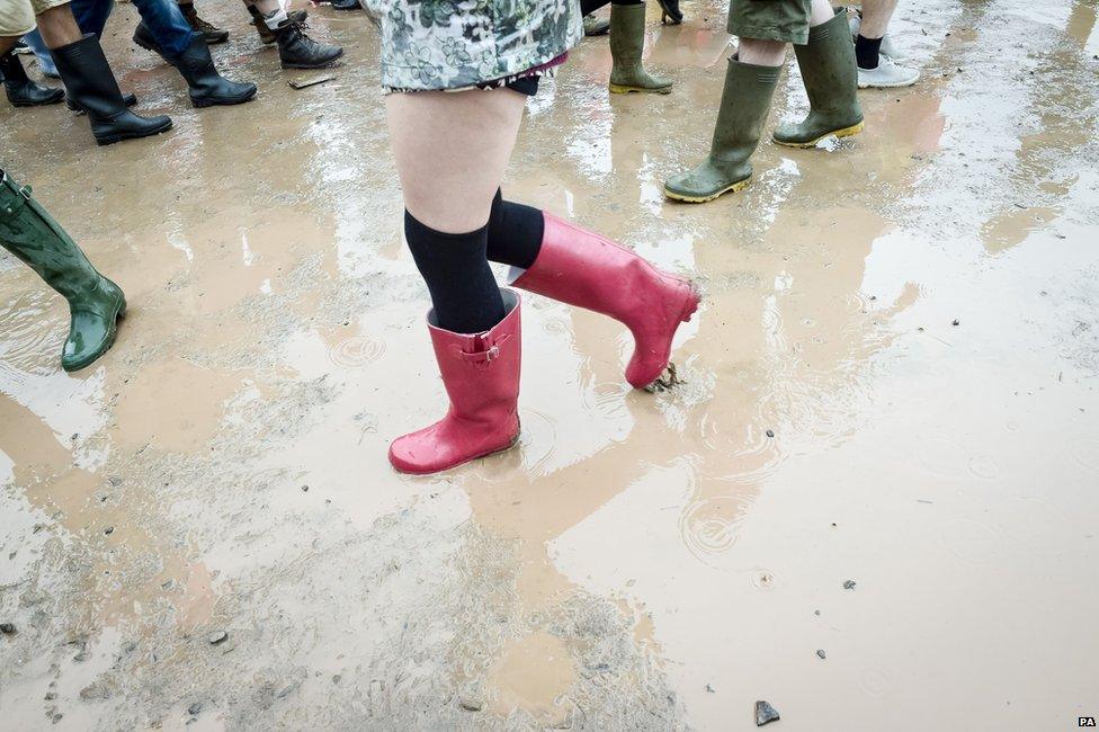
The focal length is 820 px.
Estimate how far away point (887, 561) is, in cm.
126.1
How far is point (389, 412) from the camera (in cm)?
161.8
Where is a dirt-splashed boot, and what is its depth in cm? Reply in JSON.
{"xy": [611, 291], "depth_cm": 146.1}
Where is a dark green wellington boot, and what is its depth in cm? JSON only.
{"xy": [730, 135], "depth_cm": 215.5}
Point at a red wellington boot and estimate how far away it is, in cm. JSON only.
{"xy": [471, 398], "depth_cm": 140.8}
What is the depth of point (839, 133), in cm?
239.3
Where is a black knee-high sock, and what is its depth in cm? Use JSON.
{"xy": [456, 276], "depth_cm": 124.8}
